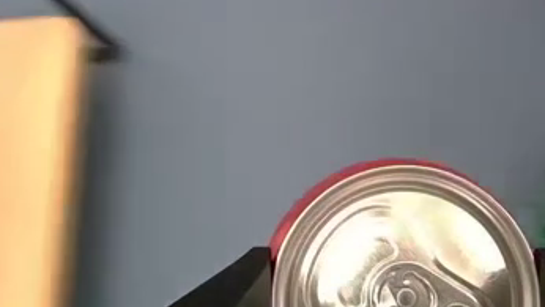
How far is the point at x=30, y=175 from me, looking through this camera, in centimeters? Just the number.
32.2
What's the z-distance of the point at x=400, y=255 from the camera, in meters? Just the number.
0.103
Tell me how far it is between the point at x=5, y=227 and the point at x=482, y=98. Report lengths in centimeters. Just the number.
29.5
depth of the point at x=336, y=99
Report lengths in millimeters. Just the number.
336
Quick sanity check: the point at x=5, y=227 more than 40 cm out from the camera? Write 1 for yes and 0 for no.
0
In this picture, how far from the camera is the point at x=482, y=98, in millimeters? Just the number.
313
